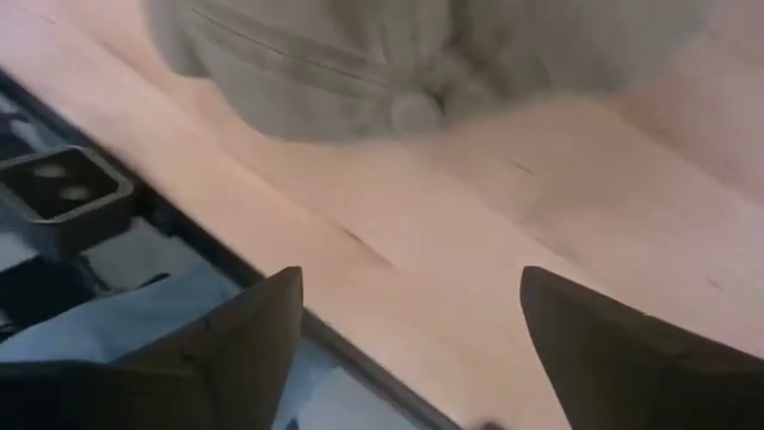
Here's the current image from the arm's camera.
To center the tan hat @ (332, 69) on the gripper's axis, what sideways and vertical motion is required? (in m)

0.025 m to the left, 0.057 m up

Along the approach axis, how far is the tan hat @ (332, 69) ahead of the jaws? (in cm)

3.2 cm

